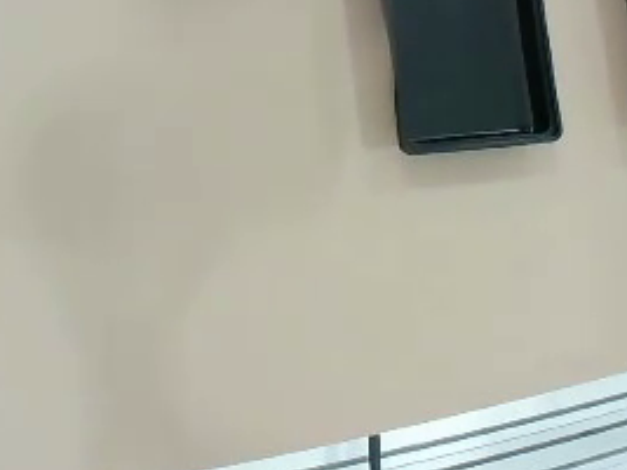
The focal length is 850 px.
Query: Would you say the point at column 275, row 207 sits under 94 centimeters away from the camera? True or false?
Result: True
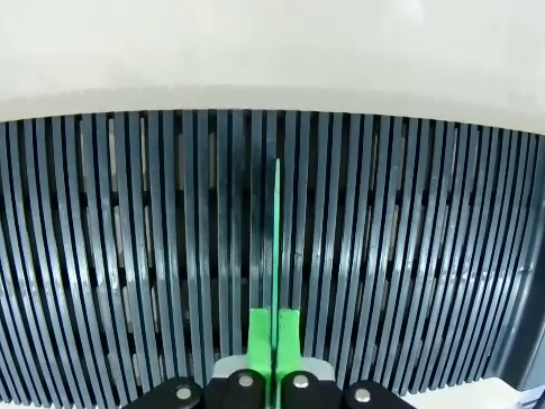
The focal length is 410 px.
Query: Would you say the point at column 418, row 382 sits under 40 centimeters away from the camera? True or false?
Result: True
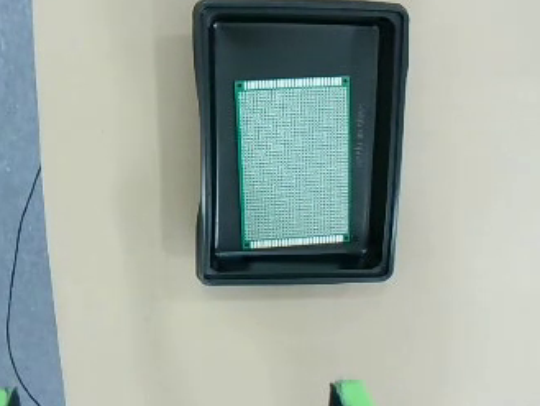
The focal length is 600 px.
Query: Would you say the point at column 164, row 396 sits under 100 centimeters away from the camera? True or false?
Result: True
